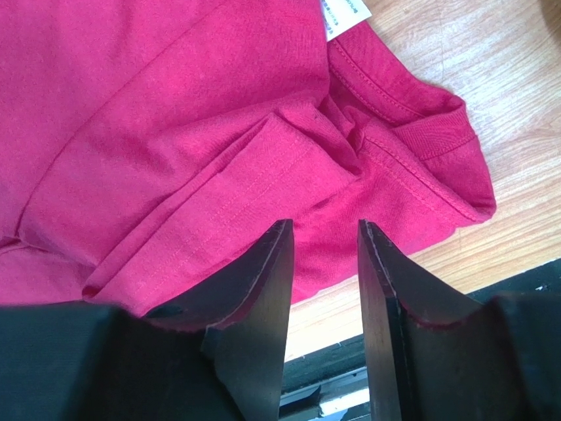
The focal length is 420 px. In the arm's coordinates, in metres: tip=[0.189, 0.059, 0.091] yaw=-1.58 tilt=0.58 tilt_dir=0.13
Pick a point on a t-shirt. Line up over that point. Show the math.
T-shirt: at (149, 117)
Going straight down, the gripper lands at: (337, 180)
Error right in the picture ≈ -0.097 m
Error up in the picture ≈ 0.029 m
Picture right, in the arm's axes = (cos(yaw), sin(yaw)) = (cos(-1.58), sin(-1.58)) = (-0.009, -1.000)
Picture up, in the arm's axes = (-sin(yaw), cos(yaw)) = (1.000, -0.009)
Move = error right × picture right + error up × picture up = -0.097 × (-0.009, -1.000) + 0.029 × (1.000, -0.009) = (0.030, 0.097) m
Goal = tip + move = (0.189, 0.059) + (0.030, 0.097) = (0.219, 0.156) m
Distance to move = √(0.030² + 0.097²) = 0.102 m
Lined up to begin with (within 0.02 m)? 0.102 ≥ 0.02, so no
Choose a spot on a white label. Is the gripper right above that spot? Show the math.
White label: at (344, 6)
Going straight down, the gripper lands at: (337, 180)
Error right in the picture ≈ 0.003 m
Error up in the picture ≈ 0.079 m
Picture right, in the arm's axes = (cos(yaw), sin(yaw)) = (cos(-1.58), sin(-1.58)) = (-0.009, -1.000)
Picture up, in the arm's axes = (-sin(yaw), cos(yaw)) = (1.000, -0.009)
Move = error right × picture right + error up × picture up = 0.003 × (-0.009, -1.000) + 0.079 × (1.000, -0.009) = (0.079, -0.004) m
Goal = tip + move = (0.189, 0.059) + (0.079, -0.004) = (0.268, 0.055) m
Distance to move = √(0.079² + (-0.004)²) = 0.079 m
Lined up (within 0.02 m)? 0.079 ≥ 0.02, so no
